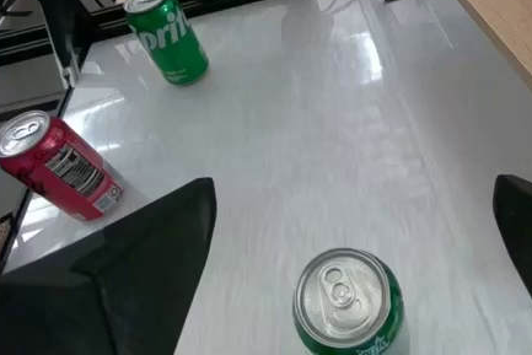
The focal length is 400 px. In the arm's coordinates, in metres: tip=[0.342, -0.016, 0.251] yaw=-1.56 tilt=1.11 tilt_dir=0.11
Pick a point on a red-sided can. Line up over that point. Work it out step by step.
Red-sided can: at (41, 150)
Where the gripper would land: (391, 343)
Error right in the picture ≈ -0.294 m
Error up in the picture ≈ 0.172 m
Picture right, in the arm's axes = (cos(yaw), sin(yaw)) = (cos(-1.56), sin(-1.56)) = (0.011, -1.000)
Picture up, in the arm's axes = (-sin(yaw), cos(yaw)) = (1.000, 0.011)
Move = error right · picture right + error up · picture up = -0.294 · (0.011, -1.000) + 0.172 · (1.000, 0.011) = (0.169, 0.296) m
Goal = tip + move = (0.342, -0.016) + (0.169, 0.296) = (0.511, 0.280) m
Length of the move = √(0.169² + 0.296²) = 0.341 m
Already lined up (within 0.02 m)? 0.341 ≥ 0.02, so no
